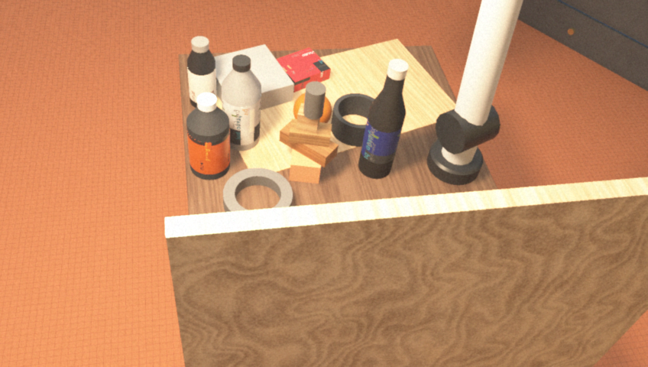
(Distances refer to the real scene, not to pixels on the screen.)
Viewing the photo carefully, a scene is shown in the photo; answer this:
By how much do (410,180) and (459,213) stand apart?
58.3 cm

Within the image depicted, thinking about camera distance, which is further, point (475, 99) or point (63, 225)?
point (63, 225)

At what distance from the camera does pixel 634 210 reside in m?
0.60

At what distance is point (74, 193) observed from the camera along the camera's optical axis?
1828 mm

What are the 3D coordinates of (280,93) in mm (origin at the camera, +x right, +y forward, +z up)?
(-81, 1204, 169)

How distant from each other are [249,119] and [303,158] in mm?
113

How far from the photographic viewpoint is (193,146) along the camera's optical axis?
3.402 feet

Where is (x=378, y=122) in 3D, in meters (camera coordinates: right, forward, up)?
(0.088, 1.032, 0.098)

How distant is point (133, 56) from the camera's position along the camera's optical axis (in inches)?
88.36

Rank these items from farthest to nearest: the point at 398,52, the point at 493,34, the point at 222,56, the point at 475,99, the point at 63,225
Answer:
the point at 63,225
the point at 398,52
the point at 222,56
the point at 475,99
the point at 493,34

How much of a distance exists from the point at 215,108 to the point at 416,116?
42.2 cm

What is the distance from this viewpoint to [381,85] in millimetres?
1294

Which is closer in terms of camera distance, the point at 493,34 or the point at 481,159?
the point at 493,34

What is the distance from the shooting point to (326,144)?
3.505 feet

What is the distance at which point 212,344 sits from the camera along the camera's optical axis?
25.75 inches

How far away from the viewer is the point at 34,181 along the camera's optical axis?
1843 millimetres

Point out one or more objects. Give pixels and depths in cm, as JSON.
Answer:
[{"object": "bottle", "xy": [208, 139], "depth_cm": 101.6}, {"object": "cylinder", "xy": [314, 100], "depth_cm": 99.6}]

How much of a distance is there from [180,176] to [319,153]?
0.95m
